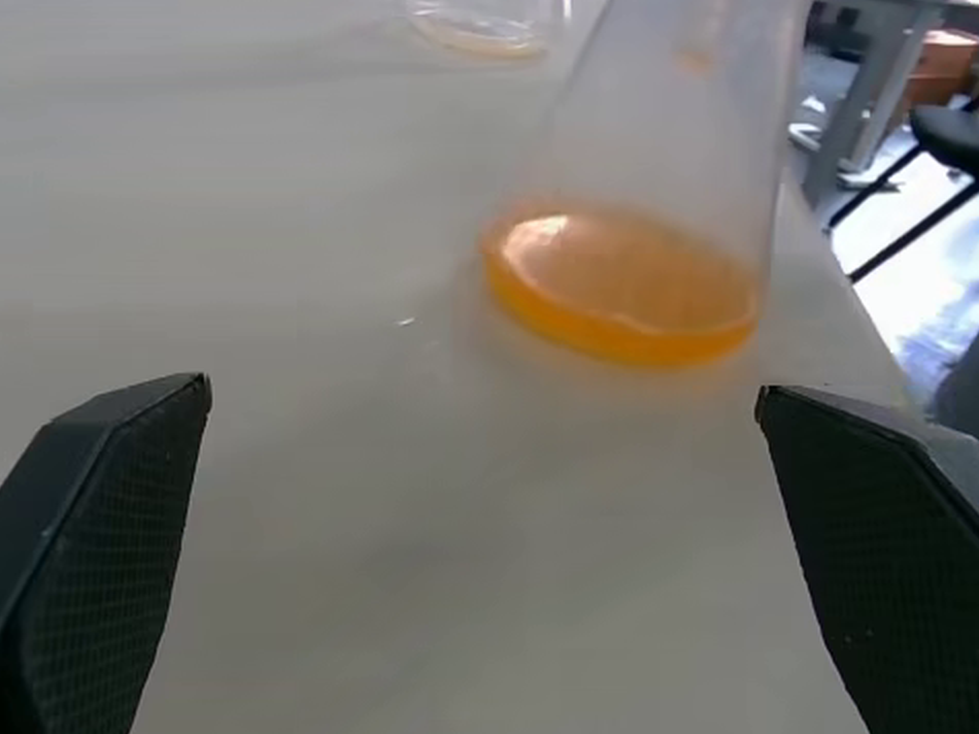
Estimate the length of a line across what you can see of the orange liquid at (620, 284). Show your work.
Real span ≈ 8.2 cm
Opposite edges: (487, 234), (747, 333)
Span in pixels = sqrt((747 - 487)^2 + (333 - 234)^2) = 278 px
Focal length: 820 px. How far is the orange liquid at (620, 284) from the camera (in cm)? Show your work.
Depth = focal length * real span / span in pixels = 820 * 8.2 / 278 = 24.2 cm
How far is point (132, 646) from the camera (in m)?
0.07
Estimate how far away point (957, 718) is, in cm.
6.6
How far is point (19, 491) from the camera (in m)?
0.07
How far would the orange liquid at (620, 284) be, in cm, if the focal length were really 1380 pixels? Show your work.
Depth = focal length * real span / span in pixels = 1380 * 8.2 / 278 = 40.7 cm
